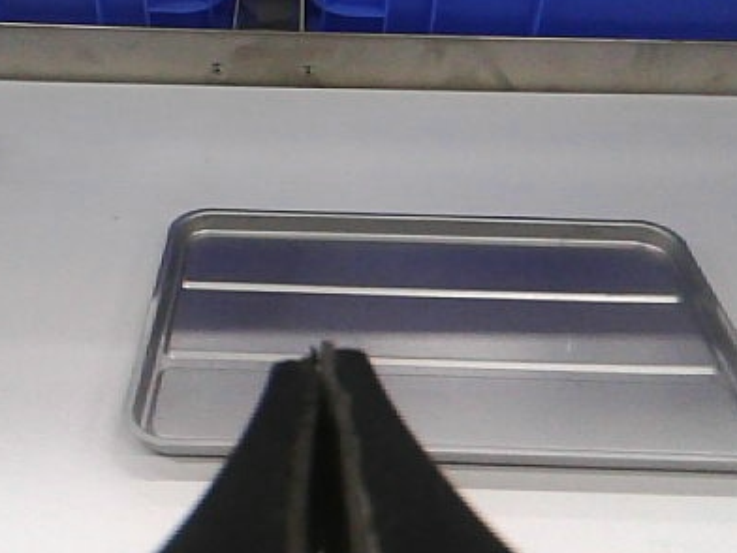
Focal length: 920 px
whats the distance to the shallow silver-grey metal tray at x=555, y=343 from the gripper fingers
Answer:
around 28.0cm
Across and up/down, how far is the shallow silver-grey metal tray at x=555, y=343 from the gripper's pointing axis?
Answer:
right by 9.7cm / down by 12.6cm
